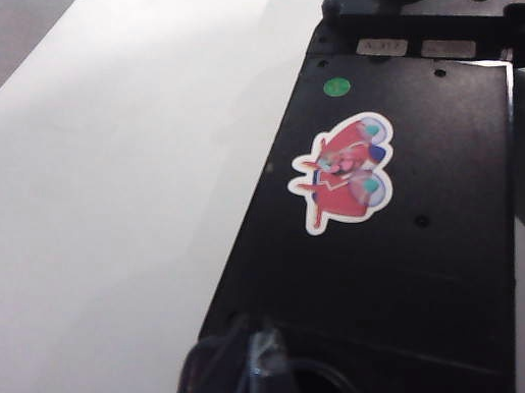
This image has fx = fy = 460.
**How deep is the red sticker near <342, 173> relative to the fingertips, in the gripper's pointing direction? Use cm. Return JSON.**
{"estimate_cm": 6.4}

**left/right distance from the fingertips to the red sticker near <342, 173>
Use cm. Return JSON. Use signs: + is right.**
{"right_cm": 2.3}

